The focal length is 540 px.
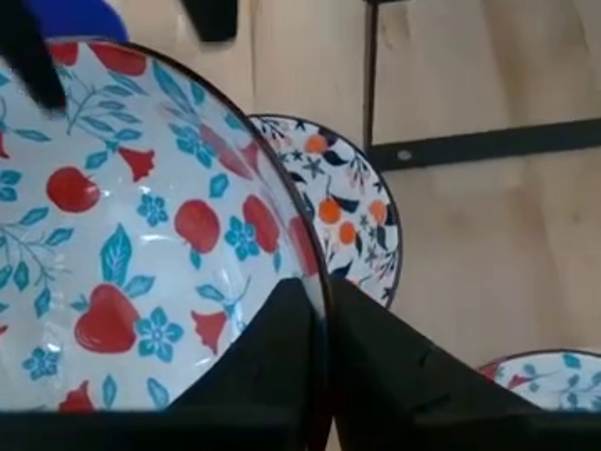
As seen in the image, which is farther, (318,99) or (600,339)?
(318,99)

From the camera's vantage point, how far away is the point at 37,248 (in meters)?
0.15

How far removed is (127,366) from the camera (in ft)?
0.50

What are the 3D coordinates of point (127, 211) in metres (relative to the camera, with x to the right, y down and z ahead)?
(-0.048, -0.004, 0.148)

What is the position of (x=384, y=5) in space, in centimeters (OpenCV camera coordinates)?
(4.9, -13.0, 32.0)

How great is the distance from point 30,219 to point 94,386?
0.165 ft

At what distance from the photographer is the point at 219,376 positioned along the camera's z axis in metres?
0.07

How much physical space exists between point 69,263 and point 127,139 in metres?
0.04

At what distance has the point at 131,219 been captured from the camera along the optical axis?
0.15 m

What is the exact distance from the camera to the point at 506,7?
0.31 m

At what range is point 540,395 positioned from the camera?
205 millimetres

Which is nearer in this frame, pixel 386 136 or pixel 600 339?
pixel 600 339

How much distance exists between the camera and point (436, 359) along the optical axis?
0.07 m

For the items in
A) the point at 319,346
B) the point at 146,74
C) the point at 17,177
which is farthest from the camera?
the point at 17,177

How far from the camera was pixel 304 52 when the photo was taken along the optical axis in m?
0.31

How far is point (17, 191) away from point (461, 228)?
201 mm

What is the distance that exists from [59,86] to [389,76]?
0.24m

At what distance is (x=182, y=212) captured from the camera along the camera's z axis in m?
0.14

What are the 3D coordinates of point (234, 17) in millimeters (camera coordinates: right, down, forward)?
(-12, -37, 96)

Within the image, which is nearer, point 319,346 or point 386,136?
point 319,346

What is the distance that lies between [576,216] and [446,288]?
0.238 feet

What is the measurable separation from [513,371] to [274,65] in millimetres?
207

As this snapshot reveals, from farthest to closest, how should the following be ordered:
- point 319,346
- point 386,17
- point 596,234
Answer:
point 386,17, point 596,234, point 319,346
